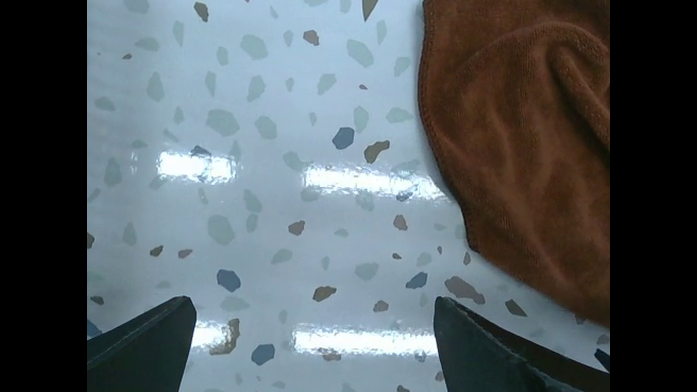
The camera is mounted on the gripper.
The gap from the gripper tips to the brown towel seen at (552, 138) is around 21 centimetres.
